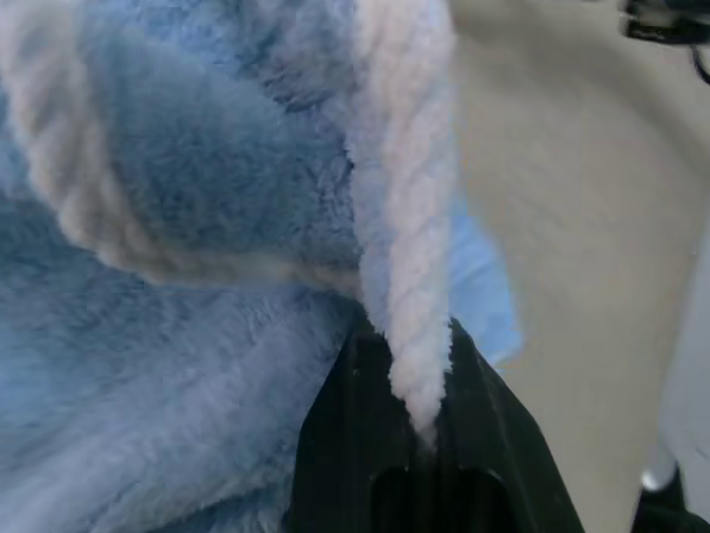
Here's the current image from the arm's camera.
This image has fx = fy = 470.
Question: How far into the scene is the point at [558, 510], counting from the camera?
(A) 4 centimeters (B) 6 centimeters
Answer: (B) 6 centimeters

Question: Is distance camera to the point at [215, 509] smaller than 3.9 centimeters?
(A) Yes (B) No
Answer: (B) No

Question: If I drew a straight line from the point at [447, 516] to the point at [114, 386], how long would it be?
(A) 4 centimeters (B) 6 centimeters
Answer: (B) 6 centimeters

Question: The point at [114, 386] and the point at [483, 447]: which is further from the camera?
(A) the point at [114, 386] (B) the point at [483, 447]
Answer: (A) the point at [114, 386]

Question: The point at [215, 509] is how far from the point at [558, 510]?
(A) 8 centimeters (B) 13 centimeters (C) 5 centimeters
Answer: (C) 5 centimeters

Question: depth check: the point at [115, 302] vs the point at [305, 434], which is farther
(A) the point at [115, 302] (B) the point at [305, 434]
Answer: (A) the point at [115, 302]

Question: Could you tell me how far apart the point at [483, 447] and the point at [305, 434] really are?
(A) 13 centimeters (B) 4 centimeters (C) 7 centimeters (D) 2 centimeters
Answer: (D) 2 centimeters

Question: the depth at the point at [447, 516]?
(A) 13 centimeters (B) 6 centimeters (C) 3 centimeters
Answer: (B) 6 centimeters

